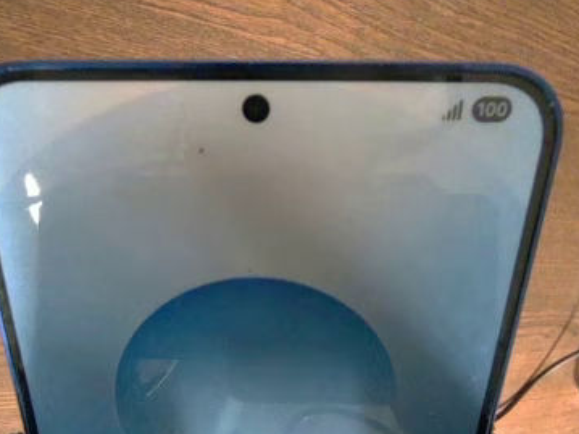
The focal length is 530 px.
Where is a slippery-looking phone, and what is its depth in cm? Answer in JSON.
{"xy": [258, 221], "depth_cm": 6.8}
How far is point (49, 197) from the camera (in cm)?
6.8
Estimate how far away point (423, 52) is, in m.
0.27
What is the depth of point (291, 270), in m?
0.07
